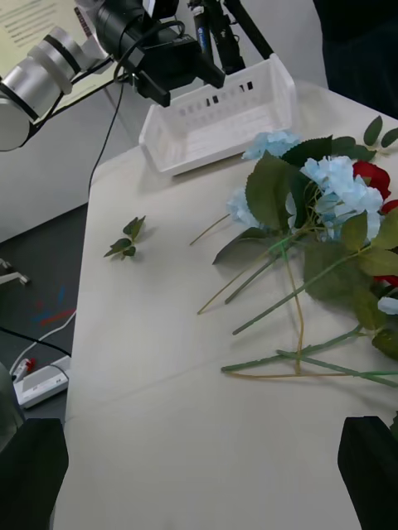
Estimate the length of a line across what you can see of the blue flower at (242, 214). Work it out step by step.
True size ~ 6.1 cm
Endpoints: (233, 193), (248, 227)
Size in the image = sqrt((248 - 233)**2 + (227 - 193)**2) = 37 px
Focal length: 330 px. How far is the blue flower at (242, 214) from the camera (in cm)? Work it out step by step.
Depth = focal length * true size / size in the image = 330 * 6.1 / 37 = 54.4 cm
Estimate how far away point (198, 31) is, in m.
1.017
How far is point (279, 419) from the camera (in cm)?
35.3
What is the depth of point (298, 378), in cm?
37.5
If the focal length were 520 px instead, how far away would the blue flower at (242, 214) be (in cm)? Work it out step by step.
Depth = focal length * true size / size in the image = 520 * 6.1 / 37 = 85.7 cm
